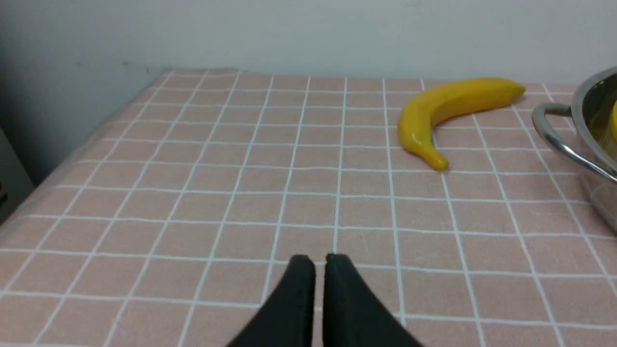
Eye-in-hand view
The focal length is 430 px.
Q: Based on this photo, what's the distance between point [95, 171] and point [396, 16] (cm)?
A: About 37.6 centimetres
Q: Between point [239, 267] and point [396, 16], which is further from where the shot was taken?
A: Point [396, 16]
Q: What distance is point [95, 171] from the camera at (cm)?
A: About 40.3 centimetres
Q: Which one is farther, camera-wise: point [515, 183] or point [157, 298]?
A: Point [515, 183]
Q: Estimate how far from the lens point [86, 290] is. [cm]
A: About 29.5 centimetres
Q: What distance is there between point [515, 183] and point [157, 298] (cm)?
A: About 30.0 centimetres
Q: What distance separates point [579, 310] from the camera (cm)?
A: About 27.4 centimetres
